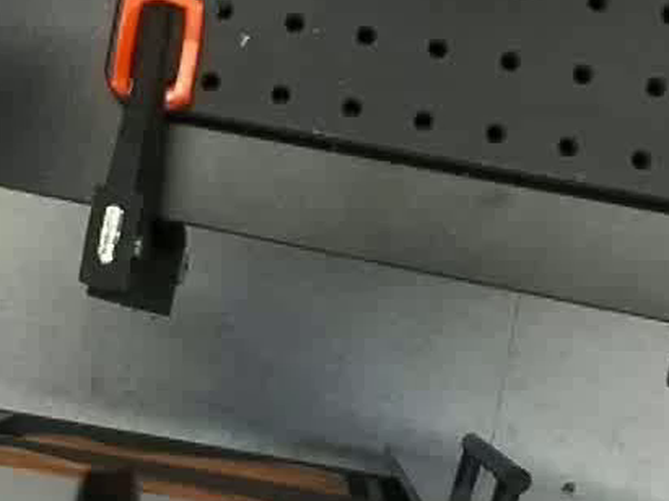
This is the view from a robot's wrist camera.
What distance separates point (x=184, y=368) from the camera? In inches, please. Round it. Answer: Approx. 46 inches.
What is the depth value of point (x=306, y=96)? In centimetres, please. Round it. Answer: Approx. 43 centimetres.
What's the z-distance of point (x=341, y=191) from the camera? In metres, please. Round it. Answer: Approx. 0.44 metres.
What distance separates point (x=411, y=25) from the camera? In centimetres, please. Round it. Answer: Approx. 44 centimetres.
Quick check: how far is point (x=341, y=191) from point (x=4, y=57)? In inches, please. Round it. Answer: Approx. 5 inches.
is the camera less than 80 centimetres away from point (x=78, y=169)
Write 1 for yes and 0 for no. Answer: 1
